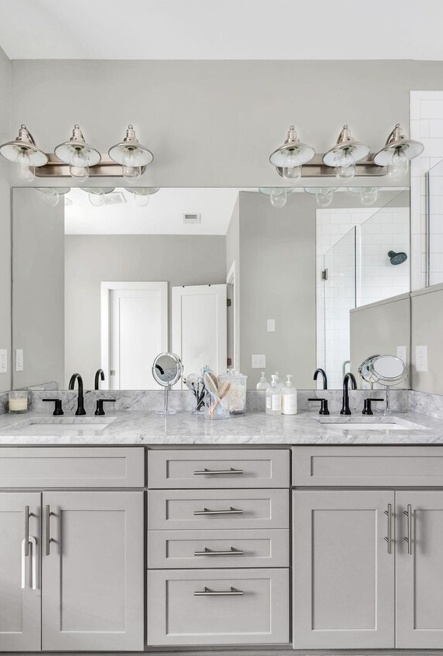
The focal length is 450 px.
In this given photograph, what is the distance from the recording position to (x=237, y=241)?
235 cm

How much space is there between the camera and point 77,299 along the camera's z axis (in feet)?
7.67

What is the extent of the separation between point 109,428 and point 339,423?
1.08m

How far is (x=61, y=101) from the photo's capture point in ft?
7.63

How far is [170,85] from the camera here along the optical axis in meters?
2.34

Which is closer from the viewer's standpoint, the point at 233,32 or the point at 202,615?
the point at 202,615

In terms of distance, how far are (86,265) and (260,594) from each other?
171 cm

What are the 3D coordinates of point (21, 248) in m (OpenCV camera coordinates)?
(-1.06, -0.42, 2.35)

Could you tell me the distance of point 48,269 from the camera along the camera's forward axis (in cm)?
234

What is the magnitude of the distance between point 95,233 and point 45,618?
1714 millimetres

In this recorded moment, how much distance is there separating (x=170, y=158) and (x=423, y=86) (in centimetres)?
139

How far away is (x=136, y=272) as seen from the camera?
92.4 inches

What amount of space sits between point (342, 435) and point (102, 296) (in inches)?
54.5

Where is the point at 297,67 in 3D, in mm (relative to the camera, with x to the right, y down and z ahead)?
(399, -1378, 2349)

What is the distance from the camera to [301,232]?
2370 mm

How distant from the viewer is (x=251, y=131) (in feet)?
7.73

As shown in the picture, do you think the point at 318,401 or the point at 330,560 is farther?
the point at 318,401

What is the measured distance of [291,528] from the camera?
1.73m

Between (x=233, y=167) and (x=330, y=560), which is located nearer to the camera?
(x=330, y=560)

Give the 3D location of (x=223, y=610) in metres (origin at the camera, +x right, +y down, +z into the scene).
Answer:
(0.01, 1.07, 1.72)

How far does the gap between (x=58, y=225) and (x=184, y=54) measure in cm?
111
